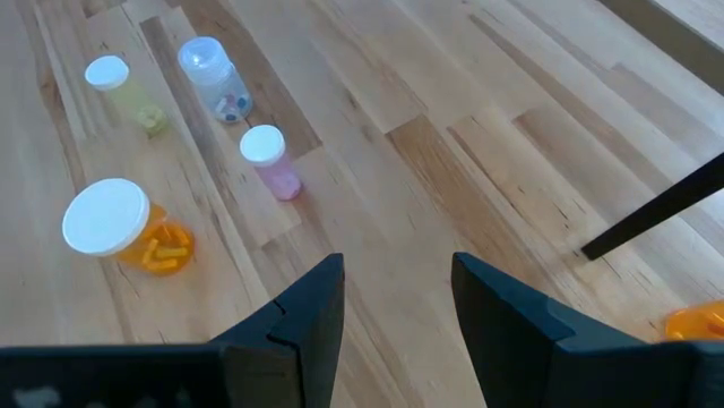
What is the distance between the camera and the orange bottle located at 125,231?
Approximately 198mm.
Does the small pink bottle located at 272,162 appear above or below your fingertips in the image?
In the image, the small pink bottle located at 272,162 is above the fingertips.
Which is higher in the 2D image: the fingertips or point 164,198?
Point 164,198 is higher in the 2D image.
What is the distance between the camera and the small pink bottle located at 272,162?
Approximately 221mm.
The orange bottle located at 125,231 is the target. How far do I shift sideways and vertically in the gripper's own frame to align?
Go 144mm left and 27mm down.
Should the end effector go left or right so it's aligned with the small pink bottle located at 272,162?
I'd say left.
